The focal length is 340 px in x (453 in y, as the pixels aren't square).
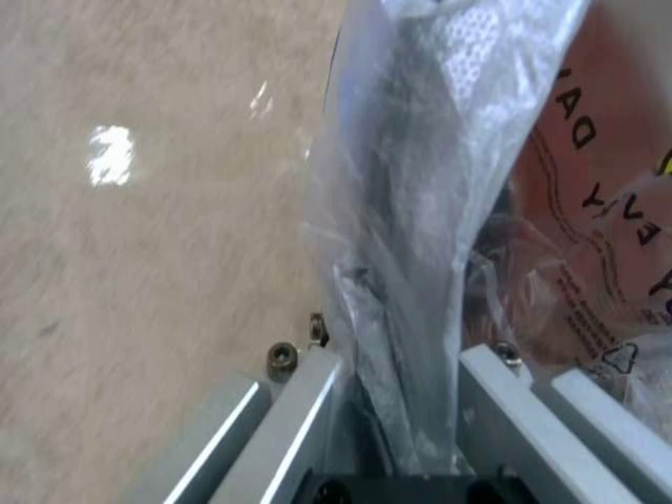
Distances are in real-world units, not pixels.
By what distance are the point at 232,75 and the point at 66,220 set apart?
0.203 metres

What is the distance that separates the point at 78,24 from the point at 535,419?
44.6 cm

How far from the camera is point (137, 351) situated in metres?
0.355

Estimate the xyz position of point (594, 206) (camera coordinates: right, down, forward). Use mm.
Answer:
(115, -14, 151)

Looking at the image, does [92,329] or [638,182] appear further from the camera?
[92,329]

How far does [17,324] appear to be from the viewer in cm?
32.2

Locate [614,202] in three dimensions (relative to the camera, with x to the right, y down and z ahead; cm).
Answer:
(11.9, -1.4, 14.5)

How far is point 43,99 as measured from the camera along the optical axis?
32.8 centimetres

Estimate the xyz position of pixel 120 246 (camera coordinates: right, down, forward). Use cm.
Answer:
(-22.3, -0.1, 35.0)

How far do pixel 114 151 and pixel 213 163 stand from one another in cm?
9.7

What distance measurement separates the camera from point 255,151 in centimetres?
39.7

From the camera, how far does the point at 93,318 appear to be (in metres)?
0.342

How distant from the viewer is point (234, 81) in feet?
1.276

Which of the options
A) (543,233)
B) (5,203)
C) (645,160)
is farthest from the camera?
(5,203)

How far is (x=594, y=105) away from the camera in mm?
139

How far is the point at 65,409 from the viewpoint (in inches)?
13.17

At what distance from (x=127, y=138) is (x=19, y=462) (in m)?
0.256

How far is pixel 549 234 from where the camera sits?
0.547ft

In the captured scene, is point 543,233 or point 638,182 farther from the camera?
point 543,233

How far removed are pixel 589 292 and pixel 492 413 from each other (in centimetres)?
12.0

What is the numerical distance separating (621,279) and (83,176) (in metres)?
0.430

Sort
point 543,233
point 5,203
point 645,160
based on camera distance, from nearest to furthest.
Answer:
point 645,160 → point 543,233 → point 5,203

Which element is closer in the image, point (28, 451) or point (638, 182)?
point (638, 182)
